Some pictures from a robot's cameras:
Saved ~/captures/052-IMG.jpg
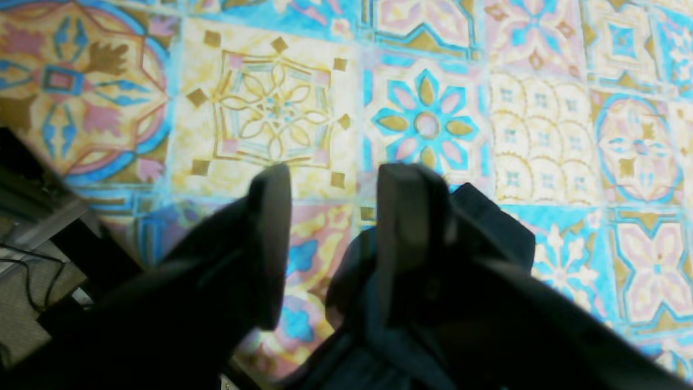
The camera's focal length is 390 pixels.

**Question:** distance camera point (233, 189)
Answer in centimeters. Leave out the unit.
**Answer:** 18.1

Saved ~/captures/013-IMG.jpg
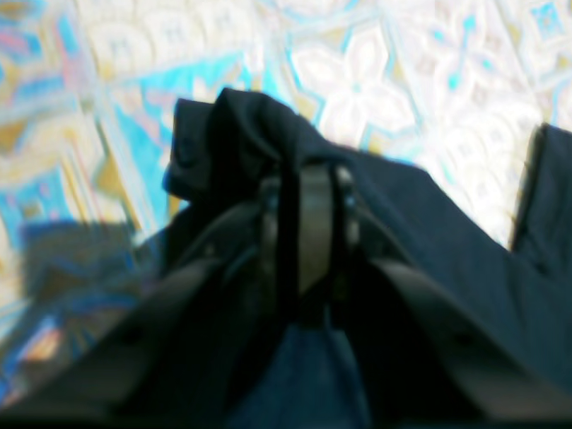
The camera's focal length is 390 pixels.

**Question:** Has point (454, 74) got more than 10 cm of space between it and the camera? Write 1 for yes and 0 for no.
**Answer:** 1

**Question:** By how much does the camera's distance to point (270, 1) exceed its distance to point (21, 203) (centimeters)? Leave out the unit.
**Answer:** 4.5

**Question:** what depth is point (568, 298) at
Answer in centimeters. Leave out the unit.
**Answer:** 22.6

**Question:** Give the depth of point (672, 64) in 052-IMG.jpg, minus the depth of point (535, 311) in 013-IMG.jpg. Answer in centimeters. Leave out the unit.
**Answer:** 11.0

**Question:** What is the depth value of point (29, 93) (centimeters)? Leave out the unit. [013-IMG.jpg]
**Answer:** 18.4

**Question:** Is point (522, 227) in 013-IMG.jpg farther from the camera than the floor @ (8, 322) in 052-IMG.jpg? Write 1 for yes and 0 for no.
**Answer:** 0

